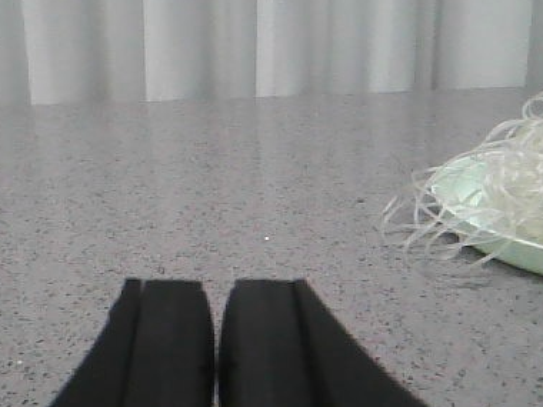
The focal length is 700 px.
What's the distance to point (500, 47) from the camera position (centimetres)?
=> That's 79.6 centimetres.
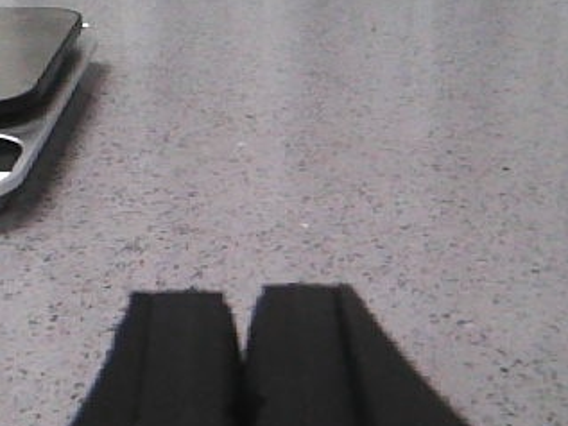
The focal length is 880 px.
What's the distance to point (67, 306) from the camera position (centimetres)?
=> That's 29.6 centimetres.
